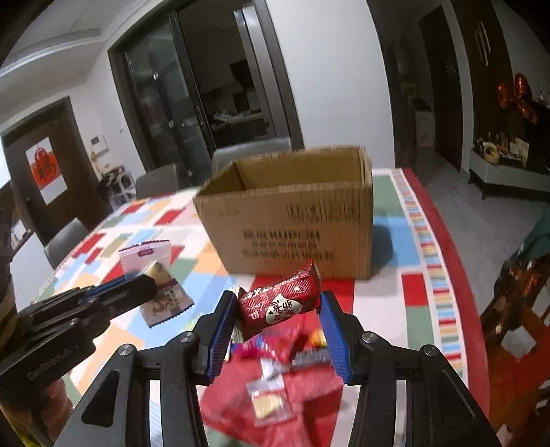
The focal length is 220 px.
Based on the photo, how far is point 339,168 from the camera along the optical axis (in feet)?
1.13

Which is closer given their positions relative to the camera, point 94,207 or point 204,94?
point 94,207

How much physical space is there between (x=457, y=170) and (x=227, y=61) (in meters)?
3.77

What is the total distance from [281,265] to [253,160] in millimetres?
195

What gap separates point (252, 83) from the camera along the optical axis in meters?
3.21

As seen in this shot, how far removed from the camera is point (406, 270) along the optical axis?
0.28 metres

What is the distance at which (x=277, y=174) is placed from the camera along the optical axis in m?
0.39

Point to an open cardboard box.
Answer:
[292,212]

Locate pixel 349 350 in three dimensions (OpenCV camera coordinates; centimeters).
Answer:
(2.8, 4.7, 6.8)

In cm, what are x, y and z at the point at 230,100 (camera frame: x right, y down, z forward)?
(-82.4, -229.5, 353.1)

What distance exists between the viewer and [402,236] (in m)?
0.34

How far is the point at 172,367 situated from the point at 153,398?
0.858 feet

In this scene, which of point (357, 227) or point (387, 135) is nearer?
point (357, 227)

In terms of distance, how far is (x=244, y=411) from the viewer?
0.559 ft

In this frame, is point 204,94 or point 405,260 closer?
point 405,260

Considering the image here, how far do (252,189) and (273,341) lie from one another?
286 millimetres

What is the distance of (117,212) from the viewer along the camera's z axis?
100.1 centimetres

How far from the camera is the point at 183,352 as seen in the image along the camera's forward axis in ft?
0.21
